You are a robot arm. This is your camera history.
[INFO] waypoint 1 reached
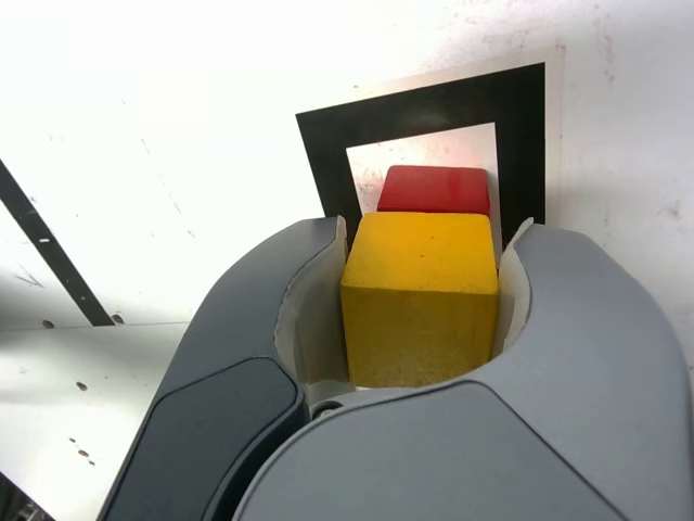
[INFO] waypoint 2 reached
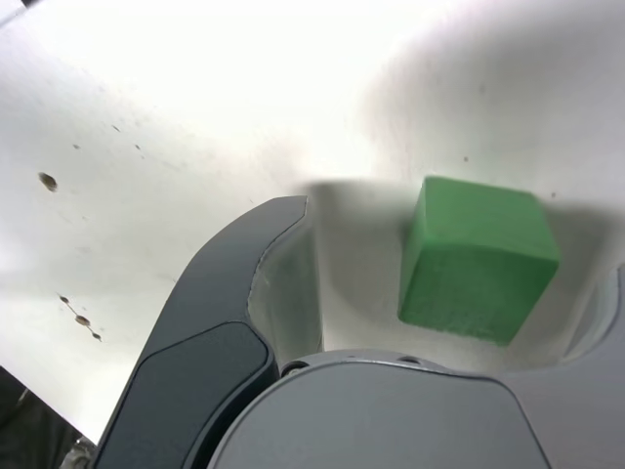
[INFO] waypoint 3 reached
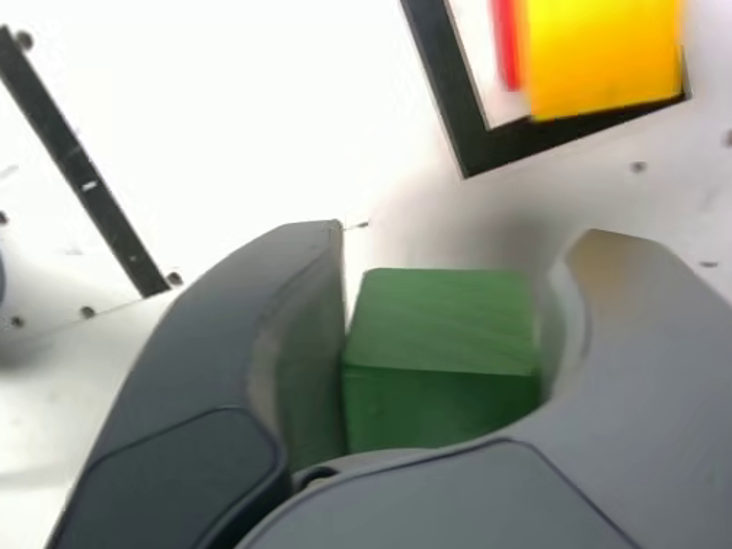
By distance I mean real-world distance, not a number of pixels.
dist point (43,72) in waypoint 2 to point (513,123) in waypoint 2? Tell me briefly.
Somewhere around 184 millimetres.
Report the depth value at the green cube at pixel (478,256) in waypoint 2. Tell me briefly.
Looks like 112 millimetres.
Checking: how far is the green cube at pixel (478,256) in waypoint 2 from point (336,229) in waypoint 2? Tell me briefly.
Approximately 69 millimetres.
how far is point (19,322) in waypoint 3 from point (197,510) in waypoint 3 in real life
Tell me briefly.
roughly 336 millimetres
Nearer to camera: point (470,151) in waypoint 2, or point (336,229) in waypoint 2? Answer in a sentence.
Point (470,151) in waypoint 2 sits closer.
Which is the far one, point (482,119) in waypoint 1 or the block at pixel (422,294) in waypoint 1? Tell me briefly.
Point (482,119) in waypoint 1, I'd say.
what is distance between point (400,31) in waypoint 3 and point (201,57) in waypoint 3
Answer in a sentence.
I'd say 90 millimetres.
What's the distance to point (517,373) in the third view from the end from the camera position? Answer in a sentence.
It's roughly 64 millimetres from the lens.
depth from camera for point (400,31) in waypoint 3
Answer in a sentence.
The depth is 240 millimetres.
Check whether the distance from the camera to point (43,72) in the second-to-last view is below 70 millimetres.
No.
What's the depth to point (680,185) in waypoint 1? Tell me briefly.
163 millimetres.
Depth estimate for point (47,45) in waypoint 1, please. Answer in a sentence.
It's 185 millimetres away.
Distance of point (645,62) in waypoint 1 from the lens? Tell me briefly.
Maybe 144 millimetres.
